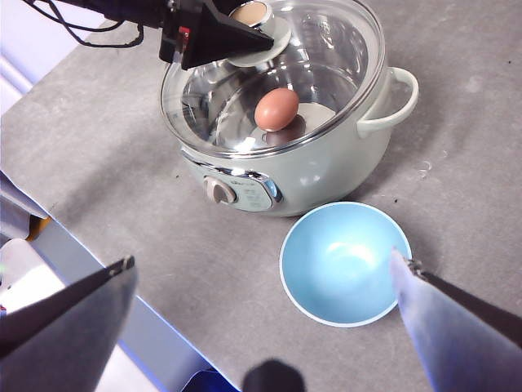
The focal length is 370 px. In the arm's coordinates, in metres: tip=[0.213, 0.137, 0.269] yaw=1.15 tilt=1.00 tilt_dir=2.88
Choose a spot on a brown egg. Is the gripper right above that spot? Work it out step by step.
Brown egg: at (276, 109)
Spot straight below the gripper: (334, 380)
Error right in the picture: about -0.029 m
Error up in the picture: about 0.264 m
Picture right, in the arm's axes = (cos(yaw), sin(yaw)) = (cos(1.15), sin(1.15)) = (0.408, 0.913)
Picture up, in the arm's axes = (-sin(yaw), cos(yaw)) = (-0.913, 0.408)
Move = error right * picture right + error up * picture up = -0.029 * (0.408, 0.913) + 0.264 * (-0.913, 0.408) = (-0.253, 0.081) m
New position = tip + move = (0.213, 0.137) + (-0.253, 0.081) = (-0.040, 0.218) m
Distance to move = sqrt((-0.253)^2 + 0.081^2) = 0.266 m
Lined up (within 0.02 m)? 0.266 >= 0.02, so no
